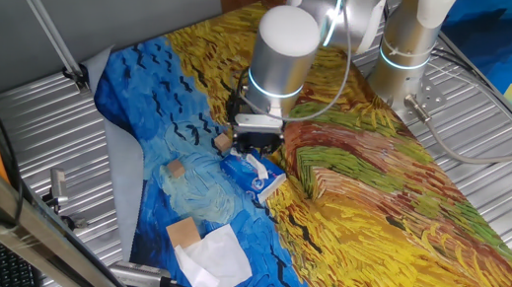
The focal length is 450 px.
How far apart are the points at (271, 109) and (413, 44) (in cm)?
42.1
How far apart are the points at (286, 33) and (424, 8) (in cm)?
41.8
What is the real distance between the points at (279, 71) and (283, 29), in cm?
8.3
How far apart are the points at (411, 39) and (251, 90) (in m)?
0.434
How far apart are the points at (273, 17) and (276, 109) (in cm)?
19.9
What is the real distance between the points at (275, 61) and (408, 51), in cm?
47.4
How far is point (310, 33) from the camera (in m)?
0.658
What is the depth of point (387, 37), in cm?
107.8
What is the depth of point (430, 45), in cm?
105.3
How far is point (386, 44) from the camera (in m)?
1.093
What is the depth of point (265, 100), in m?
0.796
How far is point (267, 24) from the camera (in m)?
0.660
